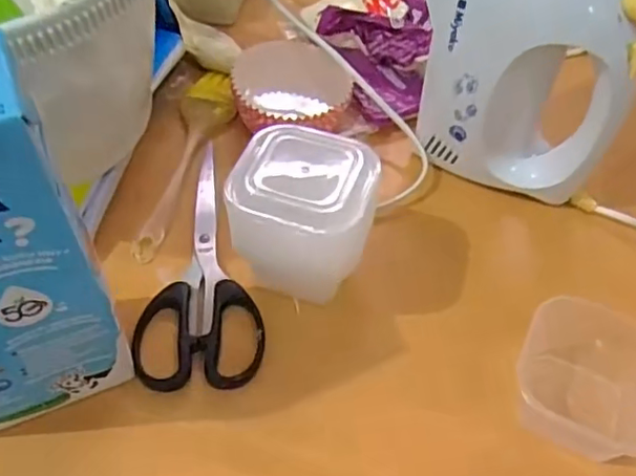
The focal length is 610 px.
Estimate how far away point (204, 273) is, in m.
0.402
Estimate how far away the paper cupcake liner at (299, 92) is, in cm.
48.5
